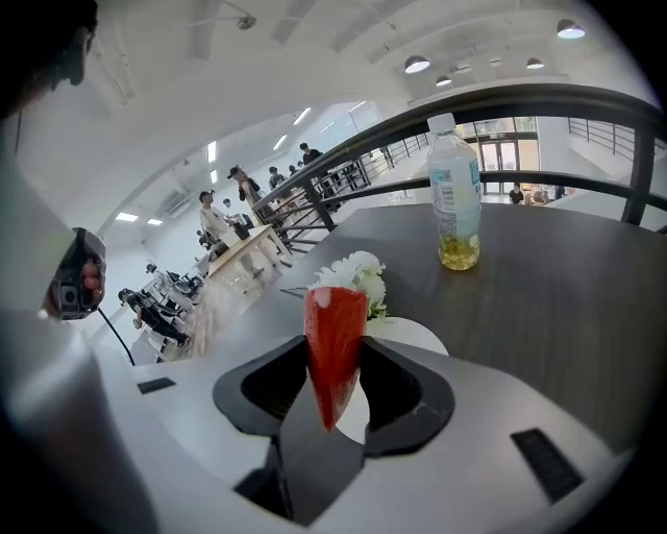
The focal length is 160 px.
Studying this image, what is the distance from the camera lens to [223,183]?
4856 mm

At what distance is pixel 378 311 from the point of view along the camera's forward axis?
21.9 centimetres

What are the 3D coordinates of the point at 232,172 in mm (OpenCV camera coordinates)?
(-1578, -1411, 2040)

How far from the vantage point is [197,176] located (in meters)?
3.886

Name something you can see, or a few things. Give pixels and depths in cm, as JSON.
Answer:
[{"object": "watermelon", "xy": [335, 350], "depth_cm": 8.0}]

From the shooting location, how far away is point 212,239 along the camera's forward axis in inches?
87.65

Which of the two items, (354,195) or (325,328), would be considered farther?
(354,195)

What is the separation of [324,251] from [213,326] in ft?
8.951

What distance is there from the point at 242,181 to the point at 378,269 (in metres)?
2.763

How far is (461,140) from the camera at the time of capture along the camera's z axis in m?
0.115

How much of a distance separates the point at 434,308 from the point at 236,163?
254.73 inches

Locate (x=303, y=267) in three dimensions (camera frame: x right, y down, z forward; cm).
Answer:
(-8.7, 1.5, 45.6)

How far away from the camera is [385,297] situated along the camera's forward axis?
0.815 feet

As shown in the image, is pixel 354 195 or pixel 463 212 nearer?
pixel 463 212

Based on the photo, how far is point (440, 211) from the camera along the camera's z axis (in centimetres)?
17.5

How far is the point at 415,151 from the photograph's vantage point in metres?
4.595

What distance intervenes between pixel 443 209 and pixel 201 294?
18.449 ft

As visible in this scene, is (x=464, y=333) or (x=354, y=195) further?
(x=354, y=195)
